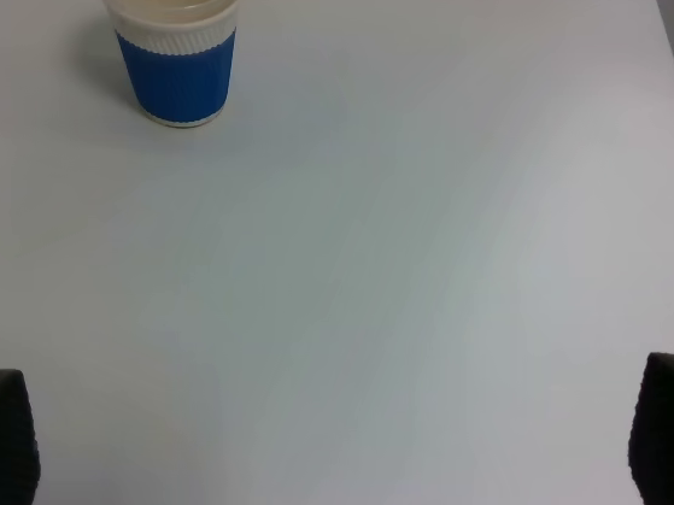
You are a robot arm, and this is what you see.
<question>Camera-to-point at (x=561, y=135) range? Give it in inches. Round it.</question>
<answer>16</answer>
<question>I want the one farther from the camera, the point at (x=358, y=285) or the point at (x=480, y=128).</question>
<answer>point at (x=480, y=128)</answer>
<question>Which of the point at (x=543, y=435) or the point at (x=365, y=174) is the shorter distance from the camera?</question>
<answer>point at (x=543, y=435)</answer>
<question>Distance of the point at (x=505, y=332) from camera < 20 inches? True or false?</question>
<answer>true</answer>
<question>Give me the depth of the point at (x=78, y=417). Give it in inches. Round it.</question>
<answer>11</answer>
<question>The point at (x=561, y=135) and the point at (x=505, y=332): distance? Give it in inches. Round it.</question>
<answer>5</answer>
